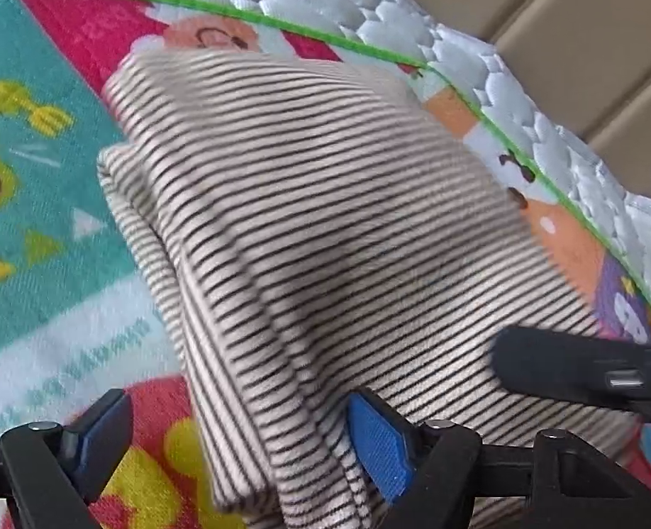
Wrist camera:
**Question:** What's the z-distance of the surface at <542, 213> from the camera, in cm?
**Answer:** The camera is 40.5 cm from the surface at <542, 213>.

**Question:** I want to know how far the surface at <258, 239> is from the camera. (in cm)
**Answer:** 13.3 cm or so.

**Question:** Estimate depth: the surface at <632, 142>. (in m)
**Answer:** I'd say 0.619 m.

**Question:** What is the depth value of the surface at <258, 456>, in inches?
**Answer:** The depth is 4.9 in.

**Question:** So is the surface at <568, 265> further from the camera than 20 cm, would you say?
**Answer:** Yes

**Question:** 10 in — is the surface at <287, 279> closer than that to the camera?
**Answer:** Yes

